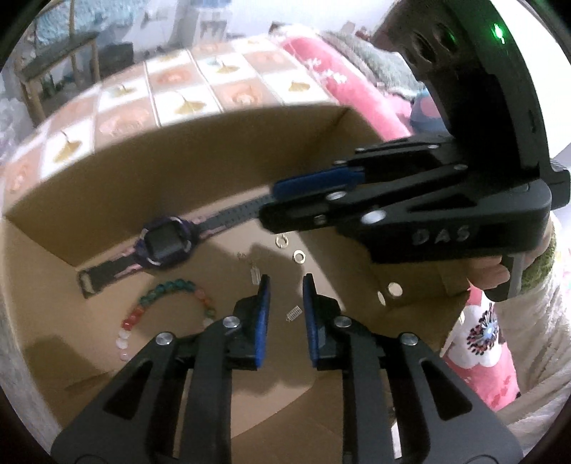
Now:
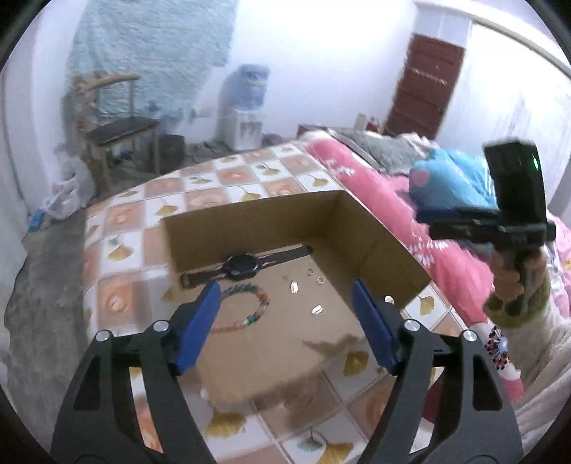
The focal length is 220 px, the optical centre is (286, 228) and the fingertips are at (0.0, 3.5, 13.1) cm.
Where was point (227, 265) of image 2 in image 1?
[141, 247]
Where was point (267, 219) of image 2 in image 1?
[214, 150]
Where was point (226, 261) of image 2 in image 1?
[139, 239]
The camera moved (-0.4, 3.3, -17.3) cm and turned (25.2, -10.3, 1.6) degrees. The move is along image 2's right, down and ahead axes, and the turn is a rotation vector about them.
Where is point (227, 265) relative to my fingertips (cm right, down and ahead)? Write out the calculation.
In image 1: (141, 247)
Lens distortion: significant, but it mostly cancels in the depth
Corrected for the turn = (141, 247) rotated by (-25.2, 10.3, -1.6) degrees = (179, 352)
Parallax in y = 352 - 265 = 87 px
Pixels from centre = 352 - 228 = 124 px
Depth = (focal length · move down - pixels from centre · move ahead) / parallax = (220 · 3.3 - 124 · (-17.3)) / 87 = (726 - (-2145.2)) / 87 = 2871.2 / 87 = 33.0 cm
Right of the camera ≈ -9.3 cm
Down from the camera ≈ 5.9 cm
From the fingertips = (right, down, depth) - fingertips = (-9.3, 5.9, 33.0) - (0.0, 3.5, 13.1) = (-9.3, 2.4, 19.9) cm
Would closing now pinch that exact spot? no
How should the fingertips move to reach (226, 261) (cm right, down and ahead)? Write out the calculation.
In image 1: (139, 239)
Lens distortion: significant, but it mostly cancels in the depth
Corrected for the turn = (139, 239) rotated by (-25.2, 10.3, -1.6) degrees = (178, 343)
Parallax in y = 343 - 261 = 82 px
Pixels from centre = 343 - 228 = 115 px
Depth = (focal length · move down - pixels from centre · move ahead) / parallax = (220 · 3.3 - 115 · (-17.3)) / 82 = (726 - (-1989.5)) / 82 = 2715.5 / 82 = 33.1 cm
Right of the camera ≈ -9.5 cm
Down from the camera ≈ 5.3 cm
From the fingertips = (right, down, depth) - fingertips = (-9.5, 5.3, 33.1) - (0.0, 3.5, 13.1) = (-9.5, 1.8, 20.0) cm
Would closing now pinch that exact spot? no
